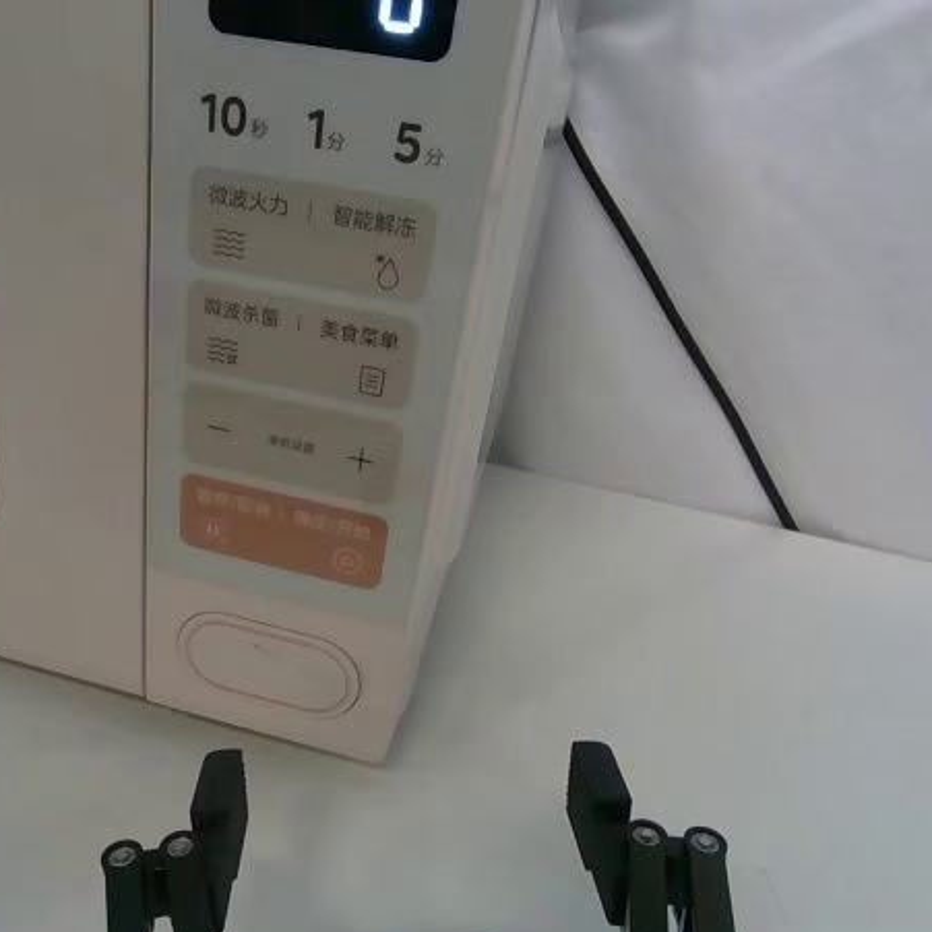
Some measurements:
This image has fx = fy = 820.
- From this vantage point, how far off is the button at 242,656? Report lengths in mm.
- 246 millimeters
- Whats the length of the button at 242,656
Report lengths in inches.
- 2.2 inches
